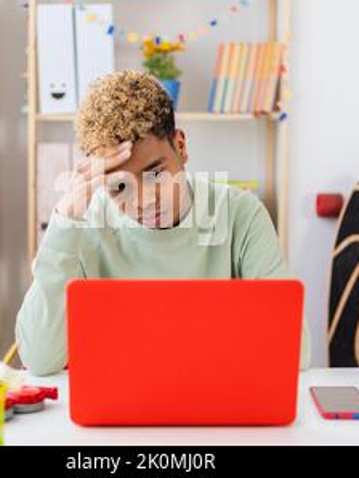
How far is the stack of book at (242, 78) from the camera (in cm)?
340.4
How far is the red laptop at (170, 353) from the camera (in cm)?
145.0
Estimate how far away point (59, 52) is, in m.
3.359
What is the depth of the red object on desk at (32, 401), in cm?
166.0
